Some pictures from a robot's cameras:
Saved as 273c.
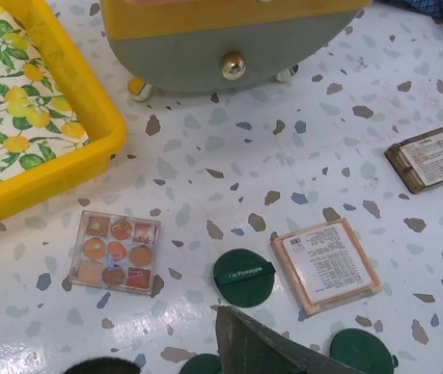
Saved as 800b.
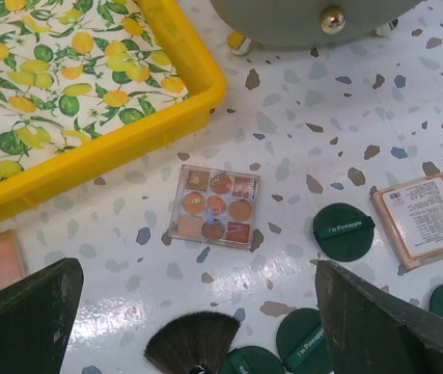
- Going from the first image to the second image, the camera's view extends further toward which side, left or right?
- Left.
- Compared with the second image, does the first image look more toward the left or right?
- Right.
